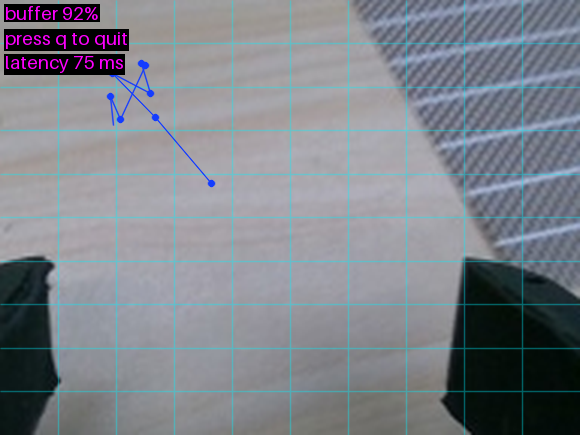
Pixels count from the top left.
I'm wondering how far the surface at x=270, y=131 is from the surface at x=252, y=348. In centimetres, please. ~5.0 cm
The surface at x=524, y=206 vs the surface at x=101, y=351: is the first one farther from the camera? yes
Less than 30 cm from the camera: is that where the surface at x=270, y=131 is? yes
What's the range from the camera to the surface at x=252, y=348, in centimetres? ~11.7 cm
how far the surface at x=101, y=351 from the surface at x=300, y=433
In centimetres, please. ~3.8 cm
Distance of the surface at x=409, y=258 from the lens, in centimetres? ~13.3 cm
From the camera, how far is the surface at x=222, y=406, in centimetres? ~11.0 cm
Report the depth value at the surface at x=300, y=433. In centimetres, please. ~11.0 cm
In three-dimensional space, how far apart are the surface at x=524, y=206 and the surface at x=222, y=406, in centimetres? ~7.6 cm
